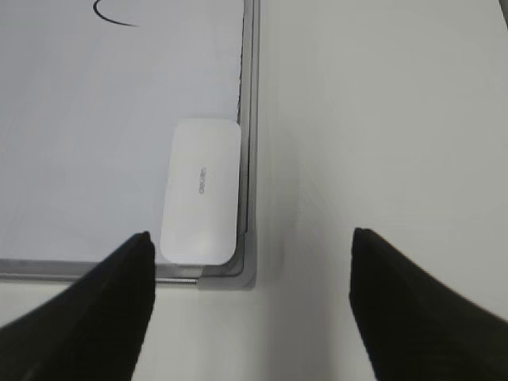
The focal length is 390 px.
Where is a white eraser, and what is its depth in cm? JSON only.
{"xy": [198, 237], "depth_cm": 31.4}
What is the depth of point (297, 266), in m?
0.332
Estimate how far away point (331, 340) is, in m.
0.309
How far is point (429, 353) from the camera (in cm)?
7.5
